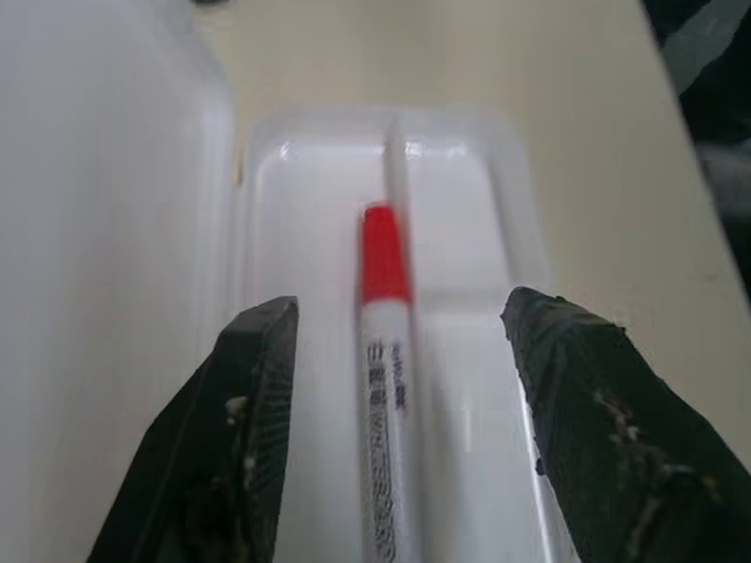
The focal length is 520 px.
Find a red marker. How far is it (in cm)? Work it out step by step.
Location: (390, 413)
Edges: (365, 392), (412, 390)
Apparent size = √((412 − 365)² + (392 − 390)²) = 47 px
Actual size ≈ 1.3 cm
Depth = focal length × actual size ÷ apparent size = 520 × 1.3 ÷ 47 = 14.4 cm
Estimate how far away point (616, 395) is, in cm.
6.5
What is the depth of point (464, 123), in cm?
18.5
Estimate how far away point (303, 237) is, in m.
0.16
